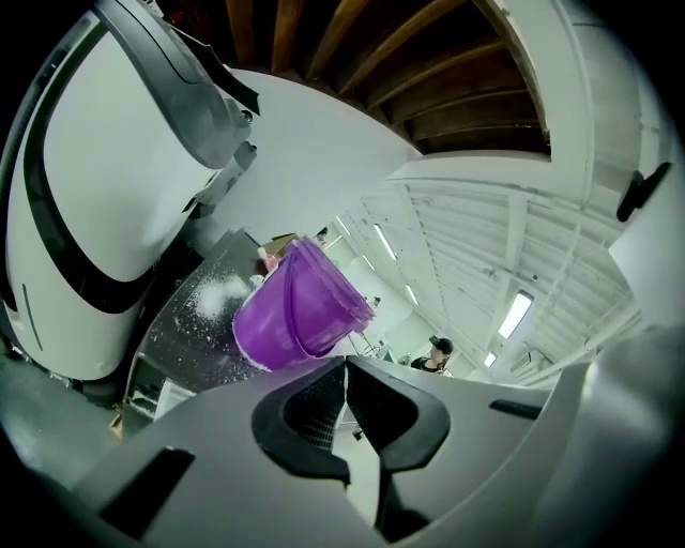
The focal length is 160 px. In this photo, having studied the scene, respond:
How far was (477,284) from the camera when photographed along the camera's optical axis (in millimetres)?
2263

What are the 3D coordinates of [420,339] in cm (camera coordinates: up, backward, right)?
(-218.4, -511.4, 274.9)

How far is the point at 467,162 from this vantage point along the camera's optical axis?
0.956m

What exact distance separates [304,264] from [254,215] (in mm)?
1362

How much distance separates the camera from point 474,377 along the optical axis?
3559 mm

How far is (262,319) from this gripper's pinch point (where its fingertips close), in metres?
0.127

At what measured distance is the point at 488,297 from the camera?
7.080ft

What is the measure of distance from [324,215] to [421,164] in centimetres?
117.9

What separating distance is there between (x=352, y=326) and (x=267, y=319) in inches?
4.20

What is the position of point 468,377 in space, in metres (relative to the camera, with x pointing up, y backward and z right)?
(-3.042, -3.686, 3.856)

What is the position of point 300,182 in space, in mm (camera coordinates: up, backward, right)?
(809, -1231, -350)

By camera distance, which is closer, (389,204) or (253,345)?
(253,345)

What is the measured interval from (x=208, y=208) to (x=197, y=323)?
1.002 meters

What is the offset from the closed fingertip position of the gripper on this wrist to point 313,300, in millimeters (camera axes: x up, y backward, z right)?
(29, -62, -39)

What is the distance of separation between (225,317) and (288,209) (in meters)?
1.333

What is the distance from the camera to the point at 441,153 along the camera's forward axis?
1209 millimetres

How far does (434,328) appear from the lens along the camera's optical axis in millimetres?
5137

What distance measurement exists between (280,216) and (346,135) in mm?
923

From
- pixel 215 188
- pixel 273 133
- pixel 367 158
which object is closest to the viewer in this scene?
pixel 215 188

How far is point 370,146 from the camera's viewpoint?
124.6 cm

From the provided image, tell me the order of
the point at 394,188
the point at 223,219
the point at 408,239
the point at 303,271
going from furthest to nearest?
the point at 408,239
the point at 394,188
the point at 223,219
the point at 303,271

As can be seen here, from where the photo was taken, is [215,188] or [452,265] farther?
[452,265]

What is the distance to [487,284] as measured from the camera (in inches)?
79.99

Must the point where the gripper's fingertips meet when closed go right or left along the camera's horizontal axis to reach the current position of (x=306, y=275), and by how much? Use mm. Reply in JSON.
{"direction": "left", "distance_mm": 46}

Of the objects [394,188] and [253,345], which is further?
[394,188]

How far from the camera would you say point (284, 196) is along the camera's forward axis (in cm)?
124.3

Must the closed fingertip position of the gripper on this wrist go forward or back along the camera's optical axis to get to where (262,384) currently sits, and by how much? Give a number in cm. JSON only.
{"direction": "back", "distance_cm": 4.9}
